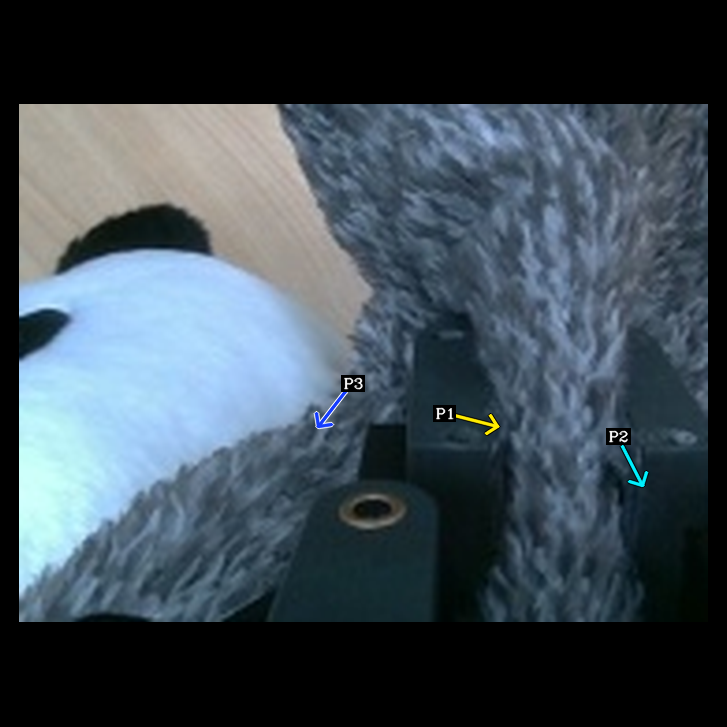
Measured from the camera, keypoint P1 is 8.3 cm away.
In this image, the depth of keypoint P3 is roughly 11.3 cm.
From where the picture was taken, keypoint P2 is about 7.6 cm away.
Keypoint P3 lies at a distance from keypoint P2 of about 5.0 cm.
